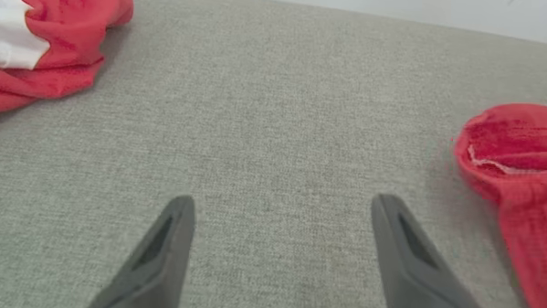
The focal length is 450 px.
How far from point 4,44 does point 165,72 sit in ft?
0.27

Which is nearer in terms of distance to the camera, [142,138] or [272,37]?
[142,138]

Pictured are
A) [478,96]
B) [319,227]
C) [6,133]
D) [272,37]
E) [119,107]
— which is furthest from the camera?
[272,37]

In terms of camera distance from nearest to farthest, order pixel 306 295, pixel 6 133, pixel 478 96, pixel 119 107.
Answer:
pixel 306 295 < pixel 6 133 < pixel 119 107 < pixel 478 96

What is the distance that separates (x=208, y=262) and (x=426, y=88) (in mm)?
188

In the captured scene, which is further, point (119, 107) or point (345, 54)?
point (345, 54)

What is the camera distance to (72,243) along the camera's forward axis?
167mm

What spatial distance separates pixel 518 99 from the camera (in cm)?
28.8

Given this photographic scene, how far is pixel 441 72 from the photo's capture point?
30.7 centimetres

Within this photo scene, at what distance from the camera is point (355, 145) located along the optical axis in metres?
0.23

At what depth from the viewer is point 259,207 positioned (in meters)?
0.19

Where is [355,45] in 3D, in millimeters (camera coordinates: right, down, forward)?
(60, -79, 329)

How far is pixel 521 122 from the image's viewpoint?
21.7 centimetres

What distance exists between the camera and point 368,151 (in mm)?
224

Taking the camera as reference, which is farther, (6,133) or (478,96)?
(478,96)

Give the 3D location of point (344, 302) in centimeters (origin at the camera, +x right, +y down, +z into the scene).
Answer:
(2.7, 5.5, 15.9)

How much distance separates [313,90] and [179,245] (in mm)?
188

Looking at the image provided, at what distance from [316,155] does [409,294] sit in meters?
0.14

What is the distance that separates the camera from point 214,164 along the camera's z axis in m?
0.21

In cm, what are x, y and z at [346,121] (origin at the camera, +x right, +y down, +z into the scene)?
(4.0, -1.8, 24.4)

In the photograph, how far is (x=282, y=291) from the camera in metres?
0.16

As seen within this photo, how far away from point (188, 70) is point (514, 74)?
0.761 ft

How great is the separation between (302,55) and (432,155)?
0.12 metres
